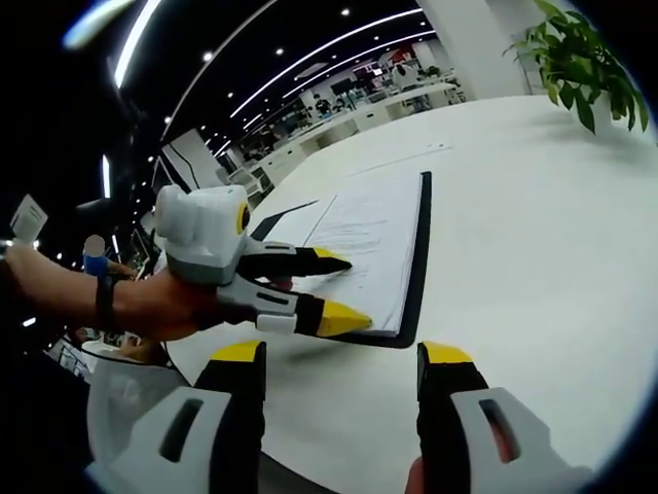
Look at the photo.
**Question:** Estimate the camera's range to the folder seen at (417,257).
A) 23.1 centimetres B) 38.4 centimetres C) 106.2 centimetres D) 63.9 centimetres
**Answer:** A)

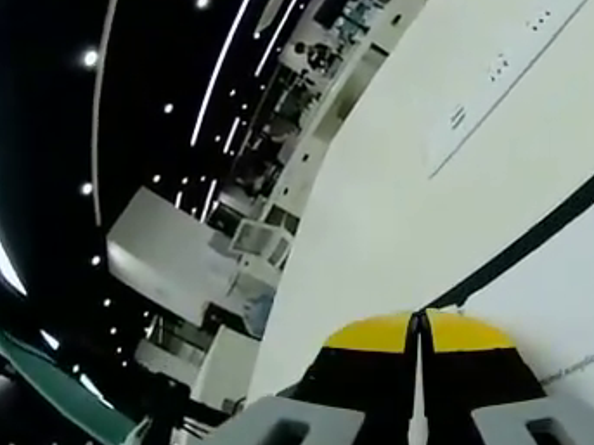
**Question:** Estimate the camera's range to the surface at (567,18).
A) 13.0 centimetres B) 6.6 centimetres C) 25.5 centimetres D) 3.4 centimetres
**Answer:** A)

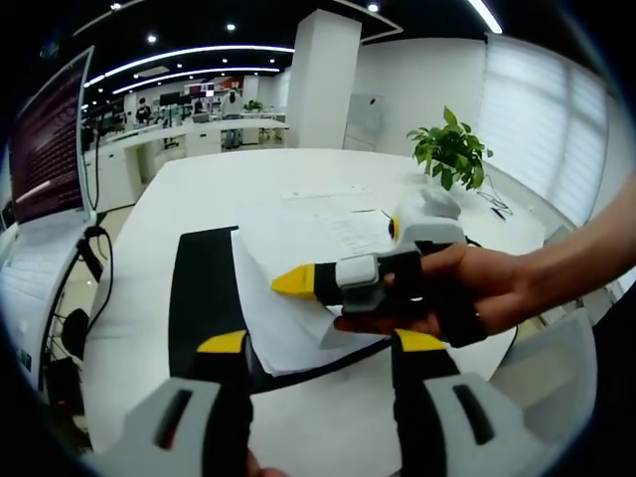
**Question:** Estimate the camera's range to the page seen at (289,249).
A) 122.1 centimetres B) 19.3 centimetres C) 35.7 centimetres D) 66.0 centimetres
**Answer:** C)

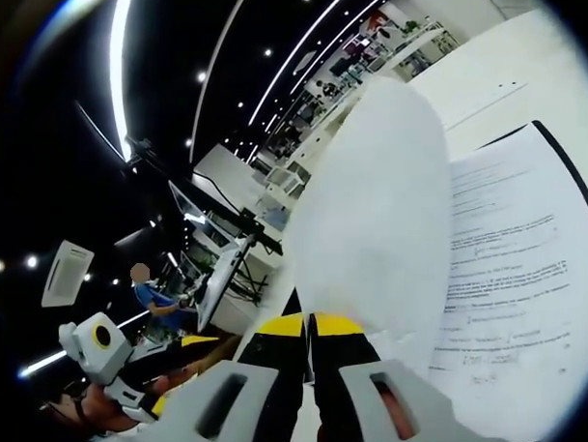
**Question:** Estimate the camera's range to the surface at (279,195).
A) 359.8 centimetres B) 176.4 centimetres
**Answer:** A)

